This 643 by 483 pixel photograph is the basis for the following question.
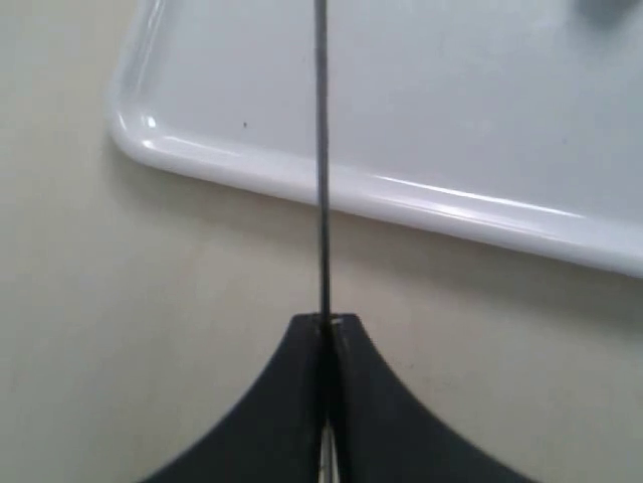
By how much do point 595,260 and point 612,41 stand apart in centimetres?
8.1

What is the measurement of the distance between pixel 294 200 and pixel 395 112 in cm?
5.2

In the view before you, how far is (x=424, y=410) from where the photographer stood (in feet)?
0.252

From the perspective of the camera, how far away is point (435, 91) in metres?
0.192

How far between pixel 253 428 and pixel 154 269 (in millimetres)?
142

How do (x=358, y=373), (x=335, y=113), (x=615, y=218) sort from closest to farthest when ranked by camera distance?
(x=358, y=373), (x=615, y=218), (x=335, y=113)

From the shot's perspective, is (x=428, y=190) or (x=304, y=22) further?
(x=304, y=22)

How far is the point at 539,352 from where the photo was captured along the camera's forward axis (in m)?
0.166

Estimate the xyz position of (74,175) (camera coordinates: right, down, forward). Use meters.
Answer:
(-0.107, -0.019, 0.218)

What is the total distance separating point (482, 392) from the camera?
167 mm

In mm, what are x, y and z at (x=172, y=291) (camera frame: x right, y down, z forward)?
(-59, 29, 197)

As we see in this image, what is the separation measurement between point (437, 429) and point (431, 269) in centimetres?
11.1

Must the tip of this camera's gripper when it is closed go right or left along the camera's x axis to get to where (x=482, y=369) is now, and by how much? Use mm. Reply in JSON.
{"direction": "right", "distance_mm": 53}

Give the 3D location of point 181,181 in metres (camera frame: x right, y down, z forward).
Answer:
(-0.058, -0.016, 0.207)

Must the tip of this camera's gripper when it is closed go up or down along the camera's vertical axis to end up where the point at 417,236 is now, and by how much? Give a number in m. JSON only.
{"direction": "up", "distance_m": 0.025}

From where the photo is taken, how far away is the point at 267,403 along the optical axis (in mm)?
78

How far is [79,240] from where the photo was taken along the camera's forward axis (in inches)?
8.29

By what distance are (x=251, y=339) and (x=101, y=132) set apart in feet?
0.376

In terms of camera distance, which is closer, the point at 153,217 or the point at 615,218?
the point at 615,218

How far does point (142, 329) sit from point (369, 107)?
12.5 centimetres

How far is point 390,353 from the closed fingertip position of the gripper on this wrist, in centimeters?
6.2

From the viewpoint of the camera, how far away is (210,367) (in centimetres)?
18.7

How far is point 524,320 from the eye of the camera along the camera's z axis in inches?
6.64

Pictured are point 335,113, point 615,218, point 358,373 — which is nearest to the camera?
point 358,373

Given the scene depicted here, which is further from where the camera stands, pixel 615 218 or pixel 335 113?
pixel 335 113

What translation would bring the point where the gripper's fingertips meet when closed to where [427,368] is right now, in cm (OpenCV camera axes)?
(3.6, 2.0, 5.2)

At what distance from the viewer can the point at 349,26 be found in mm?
205
